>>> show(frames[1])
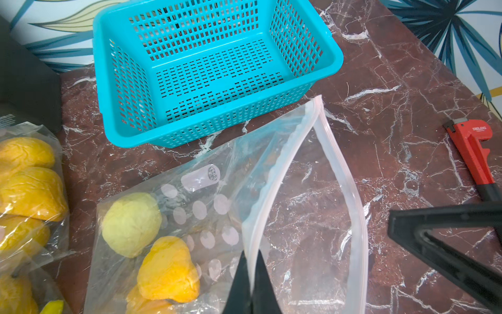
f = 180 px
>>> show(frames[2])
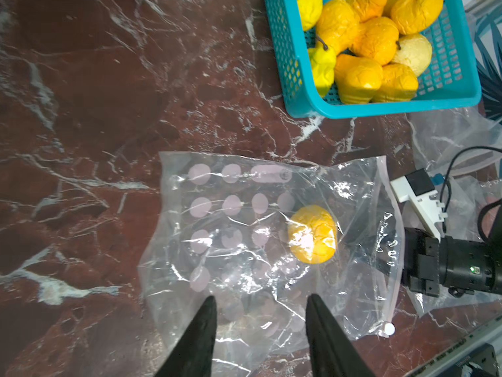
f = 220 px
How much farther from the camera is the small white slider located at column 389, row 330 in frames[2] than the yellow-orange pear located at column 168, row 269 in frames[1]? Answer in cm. 7.0 centimeters
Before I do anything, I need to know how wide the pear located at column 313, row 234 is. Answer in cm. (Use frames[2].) about 6.1 centimeters
